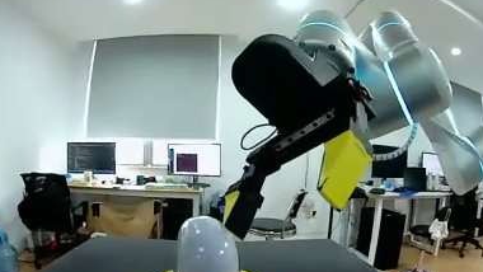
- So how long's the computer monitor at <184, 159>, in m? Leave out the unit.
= 0.536
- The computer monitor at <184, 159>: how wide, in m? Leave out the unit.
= 0.334
